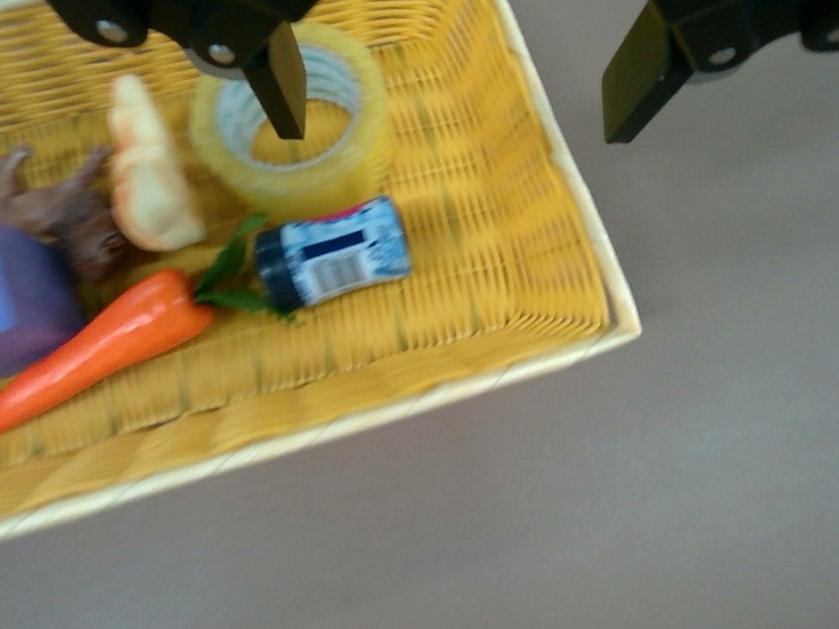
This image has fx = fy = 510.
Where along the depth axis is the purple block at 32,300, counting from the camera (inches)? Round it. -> 10 inches
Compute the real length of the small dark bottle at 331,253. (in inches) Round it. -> 3 inches
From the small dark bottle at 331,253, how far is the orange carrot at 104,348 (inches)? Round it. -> 5 inches
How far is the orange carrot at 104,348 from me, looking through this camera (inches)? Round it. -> 11 inches
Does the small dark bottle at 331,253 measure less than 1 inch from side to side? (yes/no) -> no
